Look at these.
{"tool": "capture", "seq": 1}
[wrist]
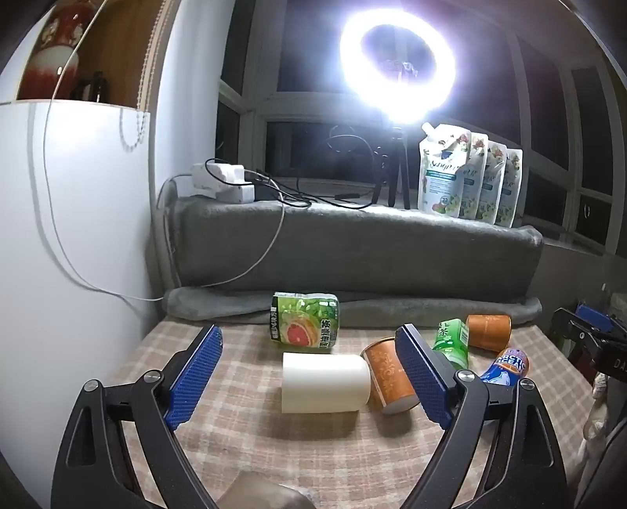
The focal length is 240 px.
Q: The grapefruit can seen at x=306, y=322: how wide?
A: 9.6 cm
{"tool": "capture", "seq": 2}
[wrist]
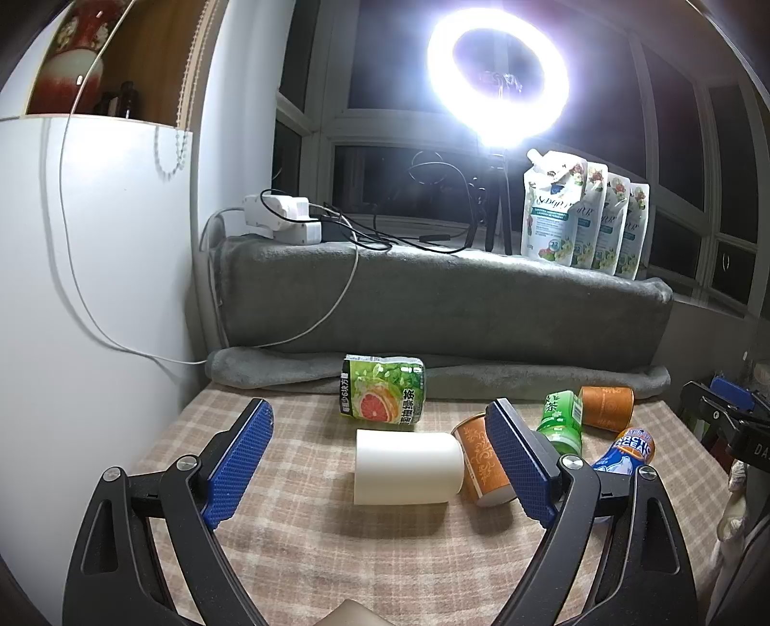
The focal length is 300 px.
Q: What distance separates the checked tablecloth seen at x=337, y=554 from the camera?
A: 19.2 cm
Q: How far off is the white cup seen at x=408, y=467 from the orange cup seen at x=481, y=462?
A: 7.6 cm
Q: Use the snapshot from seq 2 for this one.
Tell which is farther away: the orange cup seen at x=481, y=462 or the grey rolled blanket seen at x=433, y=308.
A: the grey rolled blanket
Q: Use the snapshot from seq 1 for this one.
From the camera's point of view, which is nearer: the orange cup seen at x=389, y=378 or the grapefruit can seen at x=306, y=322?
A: the orange cup
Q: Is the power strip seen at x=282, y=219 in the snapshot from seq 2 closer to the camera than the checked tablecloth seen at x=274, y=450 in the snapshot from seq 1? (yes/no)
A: no
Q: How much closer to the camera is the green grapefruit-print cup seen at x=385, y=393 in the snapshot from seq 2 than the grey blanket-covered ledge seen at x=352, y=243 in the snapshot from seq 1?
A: 8.4 cm
